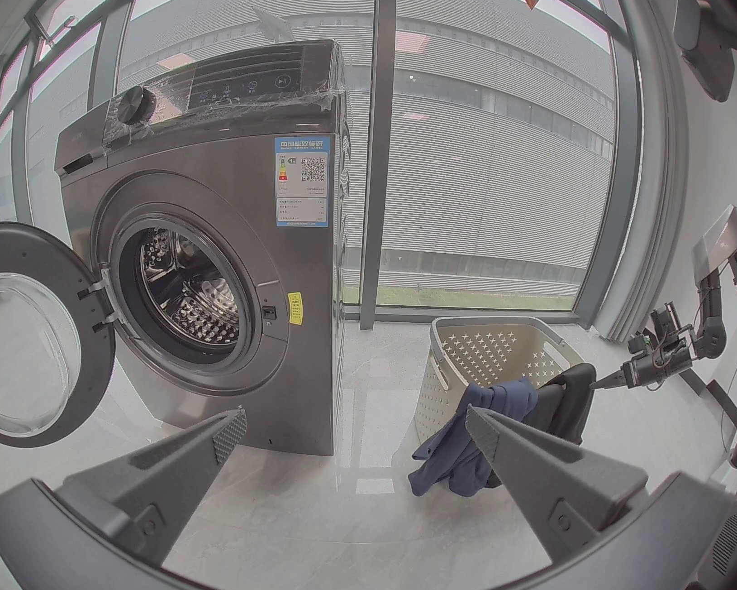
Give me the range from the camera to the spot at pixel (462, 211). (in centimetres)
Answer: 106.6 cm
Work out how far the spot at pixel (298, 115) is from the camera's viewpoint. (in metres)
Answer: 0.221 m
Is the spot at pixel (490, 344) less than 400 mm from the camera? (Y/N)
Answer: N
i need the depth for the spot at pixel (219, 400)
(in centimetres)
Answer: 44.0 cm
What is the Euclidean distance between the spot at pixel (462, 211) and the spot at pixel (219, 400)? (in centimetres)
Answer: 119.3 cm
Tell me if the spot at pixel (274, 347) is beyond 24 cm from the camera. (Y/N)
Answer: Y
